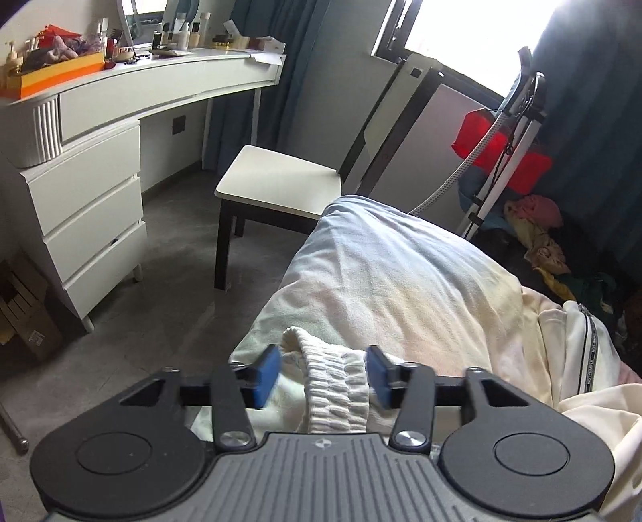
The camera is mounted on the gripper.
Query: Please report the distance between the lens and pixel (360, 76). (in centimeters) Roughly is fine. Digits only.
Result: 120
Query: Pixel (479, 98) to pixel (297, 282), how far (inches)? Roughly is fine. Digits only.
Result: 55
